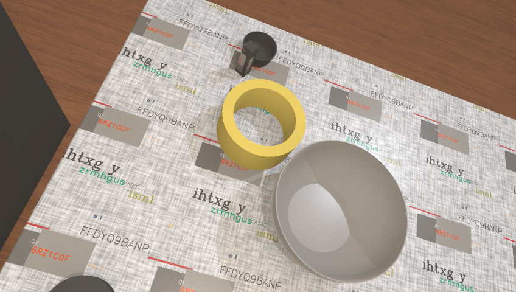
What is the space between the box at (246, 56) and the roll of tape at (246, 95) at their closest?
around 3 cm
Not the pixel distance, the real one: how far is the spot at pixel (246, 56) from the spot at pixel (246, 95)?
around 5 cm
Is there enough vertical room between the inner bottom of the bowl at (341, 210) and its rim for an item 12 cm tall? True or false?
false
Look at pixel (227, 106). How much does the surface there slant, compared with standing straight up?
around 90 deg
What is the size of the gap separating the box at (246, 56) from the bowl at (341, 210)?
around 14 cm
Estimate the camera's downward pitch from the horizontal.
around 64 deg
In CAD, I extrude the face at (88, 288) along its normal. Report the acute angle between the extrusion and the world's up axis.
around 0 deg
